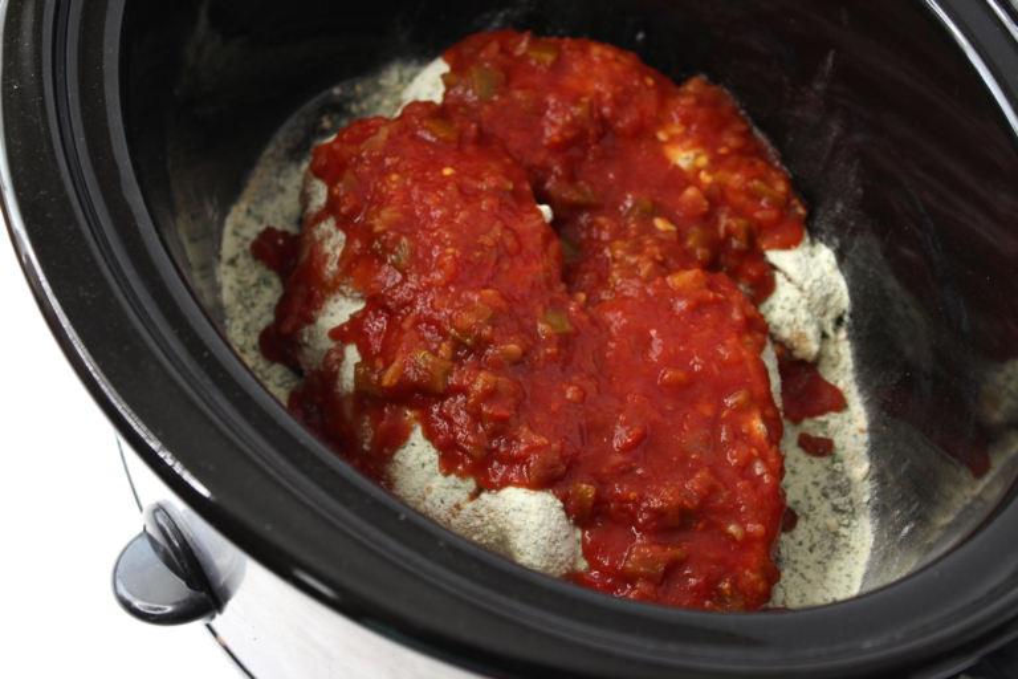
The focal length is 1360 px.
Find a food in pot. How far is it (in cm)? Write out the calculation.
Position in the image: (561, 324)
Edges: (391, 122), (773, 584)
Size in the image = sqrt((773 - 391)^2 + (584 - 122)^2) = 599 px
Physical size ≈ 18.5 cm
Depth = focal length * physical size / size in the image = 1360 * 18.5 / 599 = 42.0 cm
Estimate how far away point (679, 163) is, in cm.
48.5
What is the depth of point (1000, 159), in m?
0.41
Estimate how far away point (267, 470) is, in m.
0.32
